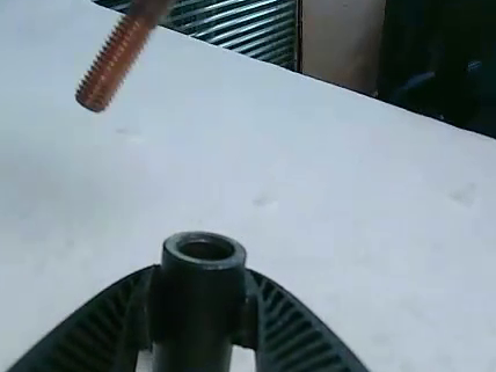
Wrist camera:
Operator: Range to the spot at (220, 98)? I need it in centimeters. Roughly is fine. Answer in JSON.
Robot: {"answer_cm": 46}
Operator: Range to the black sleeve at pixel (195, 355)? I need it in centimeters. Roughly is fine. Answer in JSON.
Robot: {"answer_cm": 12}
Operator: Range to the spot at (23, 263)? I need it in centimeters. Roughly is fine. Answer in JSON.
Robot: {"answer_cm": 28}
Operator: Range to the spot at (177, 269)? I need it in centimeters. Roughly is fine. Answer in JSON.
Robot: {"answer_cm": 12}
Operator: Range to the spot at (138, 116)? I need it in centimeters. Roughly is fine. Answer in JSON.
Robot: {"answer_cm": 43}
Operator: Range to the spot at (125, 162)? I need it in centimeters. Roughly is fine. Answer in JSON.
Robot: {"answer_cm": 37}
